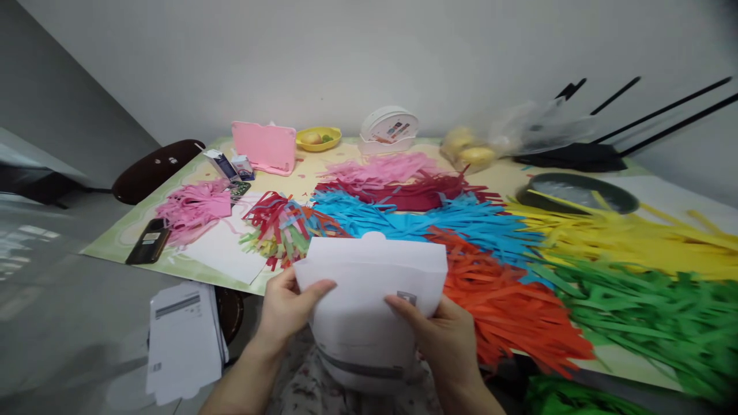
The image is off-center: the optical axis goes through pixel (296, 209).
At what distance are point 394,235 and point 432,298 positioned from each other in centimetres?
24.3

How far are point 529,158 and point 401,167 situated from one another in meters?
0.367

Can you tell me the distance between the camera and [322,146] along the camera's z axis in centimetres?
70.0

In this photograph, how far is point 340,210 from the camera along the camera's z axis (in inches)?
18.28

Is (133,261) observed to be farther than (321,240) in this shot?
Yes

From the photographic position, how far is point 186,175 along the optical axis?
0.720 metres

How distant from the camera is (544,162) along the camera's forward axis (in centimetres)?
59.4

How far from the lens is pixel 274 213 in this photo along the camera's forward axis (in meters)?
0.407

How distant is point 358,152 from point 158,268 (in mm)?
780

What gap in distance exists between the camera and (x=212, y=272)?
0.410 metres

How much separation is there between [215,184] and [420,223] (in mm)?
602

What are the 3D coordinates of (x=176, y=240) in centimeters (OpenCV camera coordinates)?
(-31.6, 10.9, 48.2)

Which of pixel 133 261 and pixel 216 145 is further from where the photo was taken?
pixel 216 145

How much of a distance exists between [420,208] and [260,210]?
40.7 cm

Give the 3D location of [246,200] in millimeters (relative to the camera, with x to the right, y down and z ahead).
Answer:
(-153, -36, 569)

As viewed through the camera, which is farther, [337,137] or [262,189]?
[337,137]

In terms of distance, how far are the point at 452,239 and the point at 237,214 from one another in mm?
512

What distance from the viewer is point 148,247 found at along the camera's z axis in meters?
0.466

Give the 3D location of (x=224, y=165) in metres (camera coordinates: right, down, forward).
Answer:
(-0.228, -0.184, 0.583)

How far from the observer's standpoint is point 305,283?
0.229 meters

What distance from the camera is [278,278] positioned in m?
0.232

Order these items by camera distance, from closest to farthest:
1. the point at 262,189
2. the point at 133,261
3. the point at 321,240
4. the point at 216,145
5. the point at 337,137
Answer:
the point at 321,240 → the point at 133,261 → the point at 262,189 → the point at 337,137 → the point at 216,145

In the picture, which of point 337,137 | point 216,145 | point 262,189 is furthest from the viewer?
point 216,145
